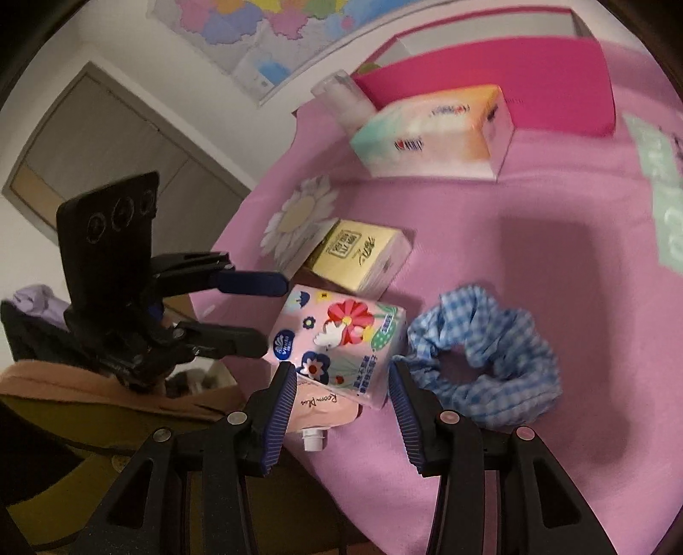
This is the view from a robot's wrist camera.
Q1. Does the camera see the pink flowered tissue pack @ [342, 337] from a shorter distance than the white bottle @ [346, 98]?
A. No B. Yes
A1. B. Yes

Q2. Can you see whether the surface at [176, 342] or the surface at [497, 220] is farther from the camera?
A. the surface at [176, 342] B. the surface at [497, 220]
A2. B. the surface at [497, 220]

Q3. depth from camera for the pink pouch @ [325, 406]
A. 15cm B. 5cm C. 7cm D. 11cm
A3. A. 15cm

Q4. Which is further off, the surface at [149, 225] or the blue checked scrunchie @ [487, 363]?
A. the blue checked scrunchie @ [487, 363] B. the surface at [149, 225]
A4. B. the surface at [149, 225]

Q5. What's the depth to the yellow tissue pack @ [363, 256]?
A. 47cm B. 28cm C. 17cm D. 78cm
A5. C. 17cm

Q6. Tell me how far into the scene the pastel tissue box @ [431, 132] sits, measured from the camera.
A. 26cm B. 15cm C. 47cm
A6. B. 15cm

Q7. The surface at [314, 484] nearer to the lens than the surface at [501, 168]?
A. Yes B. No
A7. A. Yes

